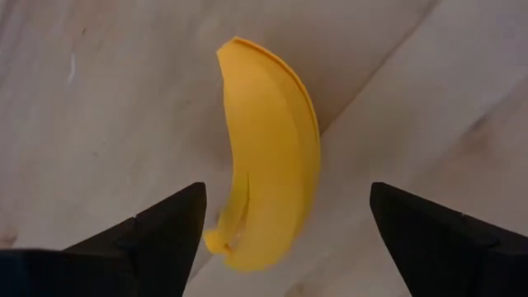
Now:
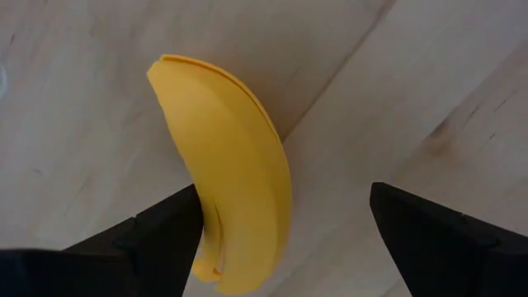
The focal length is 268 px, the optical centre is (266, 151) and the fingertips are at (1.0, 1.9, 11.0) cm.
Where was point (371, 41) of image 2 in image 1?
[414, 39]
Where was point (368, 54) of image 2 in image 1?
[410, 51]
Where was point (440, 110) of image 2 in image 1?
[478, 107]
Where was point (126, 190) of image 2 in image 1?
[170, 174]
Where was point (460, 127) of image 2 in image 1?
[499, 124]
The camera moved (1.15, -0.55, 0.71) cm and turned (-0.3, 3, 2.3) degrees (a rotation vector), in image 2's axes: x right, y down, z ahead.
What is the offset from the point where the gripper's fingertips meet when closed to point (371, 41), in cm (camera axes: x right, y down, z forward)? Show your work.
In image 1: (414, 39)
Lens distortion: small
Without the rotation = (414, 39) rotated by (0.3, -3, -2.3) degrees = (392, 35)
Parallax in x = 392 - 371 = 21 px
Pixels from centre = 392 - 266 = 126 px
Depth = (focal length · move right - pixels from centre · move ahead) / parallax = (268 · 1.15 - 126 · 0.71) / 21 = (308.2 - 89.46) / 21 = 218.74 / 21 = 10.4 cm
Right of the camera = (x - centre x) · depth / focal length = (371 - 266) · 10.4 / 268 = 4.1 cm
Down from the camera = (y - centre y) · depth / focal length = (41 - 151) · 10.4 / 268 = -4.3 cm
Offset = (right, down, depth) - fingertips = (4.1, -4.3, 10.4) - (1.0, 1.9, 11.0) = (3.1, -6.2, -0.6) cm
Between the fingers? no
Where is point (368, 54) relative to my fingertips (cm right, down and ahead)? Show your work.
In image 1: (410, 51)
Lens distortion: small
Without the rotation = (410, 51) rotated by (0.3, -3, -2.3) degrees = (389, 47)
Parallax in x = 389 - 368 = 21 px
Pixels from centre = 389 - 266 = 123 px
Depth = (focal length · move right - pixels from centre · move ahead) / parallax = (268 · 1.15 - 123 · 0.71) / 21 = (308.2 - 87.33) / 21 = 220.87 / 21 = 10.5 cm
Right of the camera = (x - centre x) · depth / focal length = (368 - 266) · 10.5 / 268 = 4.0 cm
Down from the camera = (y - centre y) · depth / focal length = (54 - 151) · 10.5 / 268 = -3.8 cm
Offset = (right, down, depth) - fingertips = (4.0, -3.8, 10.5) - (1.0, 1.9, 11.0) = (3.0, -5.7, -0.5) cm
Between the fingers? no
